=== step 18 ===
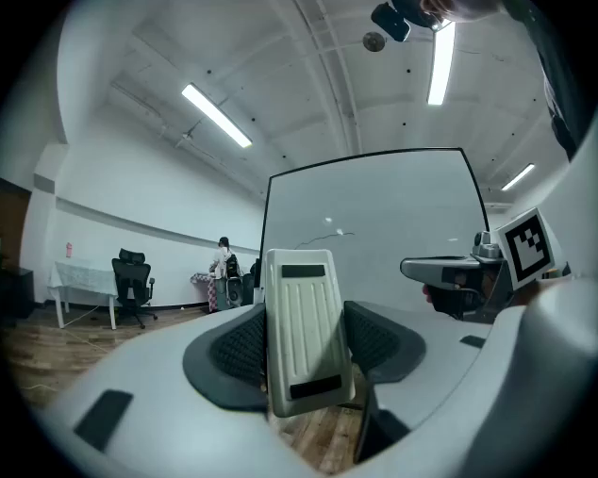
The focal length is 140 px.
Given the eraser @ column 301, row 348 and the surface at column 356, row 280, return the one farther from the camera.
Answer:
the surface at column 356, row 280
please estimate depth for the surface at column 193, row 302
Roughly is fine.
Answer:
243 centimeters
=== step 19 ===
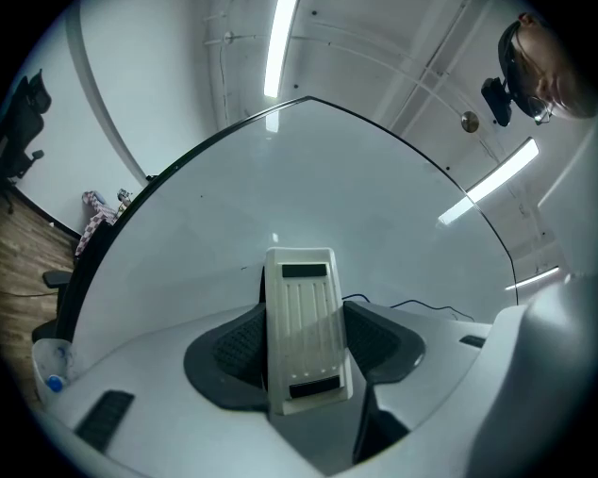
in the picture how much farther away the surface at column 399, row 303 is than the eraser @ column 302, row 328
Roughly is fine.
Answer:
5 centimeters
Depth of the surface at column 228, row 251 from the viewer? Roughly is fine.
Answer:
12 centimeters
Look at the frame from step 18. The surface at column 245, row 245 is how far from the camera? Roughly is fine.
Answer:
385 centimeters
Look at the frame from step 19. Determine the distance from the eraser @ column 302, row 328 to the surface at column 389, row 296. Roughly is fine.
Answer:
10 centimeters
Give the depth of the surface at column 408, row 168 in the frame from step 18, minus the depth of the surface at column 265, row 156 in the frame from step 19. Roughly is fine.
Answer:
38 centimeters
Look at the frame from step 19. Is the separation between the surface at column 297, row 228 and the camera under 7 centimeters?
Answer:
no
